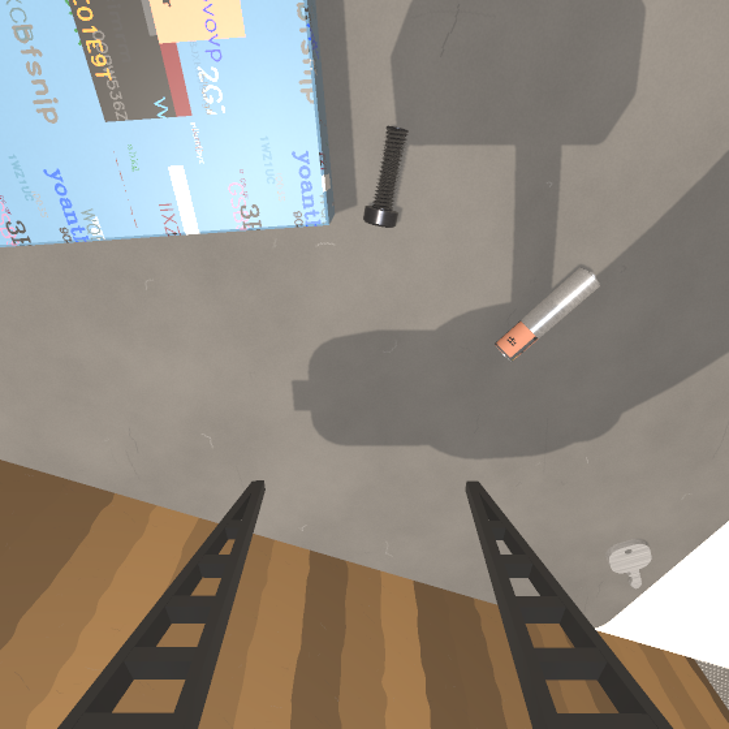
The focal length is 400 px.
The battery at (548, 313) closer than the bolt at (387, 181)?
No
What is the Euclidean distance between the battery at (548, 313) and the surface at (352, 180)? I need it in m. Round it. Tell me briefly.
roughly 0.09m
Does the key at (629, 559) lie beyond 0.46m of the camera?
No
What's the range from the camera to the surface at (481, 723)? I need it in m. Round it. Answer in a sentence.
It's roughly 0.50m from the lens.
i need the depth for the surface at (451, 556)
I need it in m. Round it. Tell me briefly.
0.24m from the camera.
What's the length of the vector from the key at (629, 559) to the bolt at (387, 181)? I need it in m. Round it. Tell me briefly.
Close to 0.25m.
Guess how far the surface at (61, 578) is from the lens. I need it in m. Round it. Answer in a sentence.
That's 0.44m.
